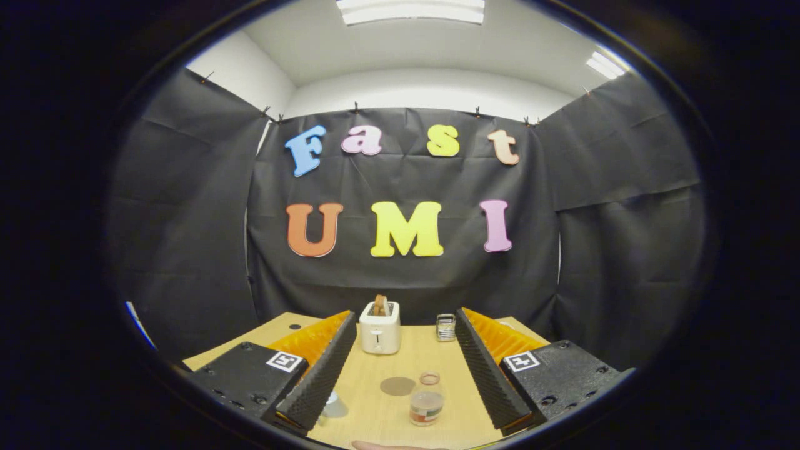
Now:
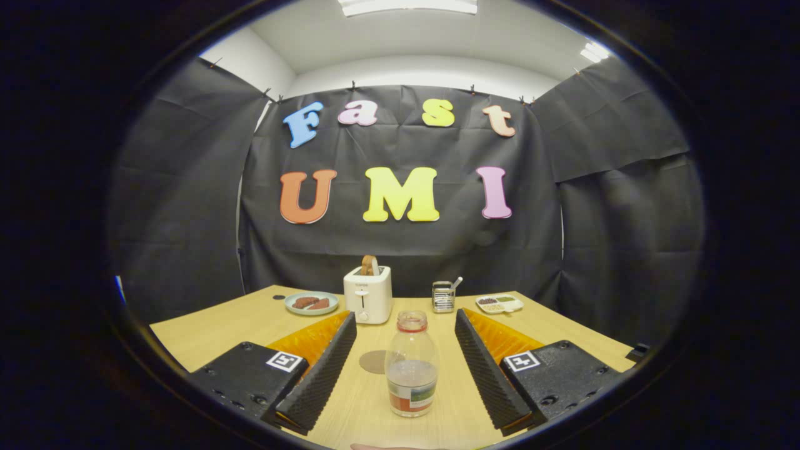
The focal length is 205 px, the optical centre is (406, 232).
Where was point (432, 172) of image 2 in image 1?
[437, 207]
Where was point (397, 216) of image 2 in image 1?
[403, 252]
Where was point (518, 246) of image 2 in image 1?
[516, 275]
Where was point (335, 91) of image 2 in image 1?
[337, 113]
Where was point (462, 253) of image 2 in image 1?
[464, 285]
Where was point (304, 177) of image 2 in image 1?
[311, 210]
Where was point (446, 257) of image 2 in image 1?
[449, 288]
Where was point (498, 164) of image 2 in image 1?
[501, 196]
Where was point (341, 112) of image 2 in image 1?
[345, 139]
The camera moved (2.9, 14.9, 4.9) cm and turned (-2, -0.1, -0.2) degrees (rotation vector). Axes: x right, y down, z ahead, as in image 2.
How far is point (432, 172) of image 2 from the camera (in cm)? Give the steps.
Match in image 1: (437, 207)
Lens distortion: too large to triangulate
Depth by eye ≈ 92.3 cm
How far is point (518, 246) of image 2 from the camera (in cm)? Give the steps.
Match in image 1: (516, 275)
Lens distortion: too large to triangulate
Depth by eye ≈ 89.0 cm
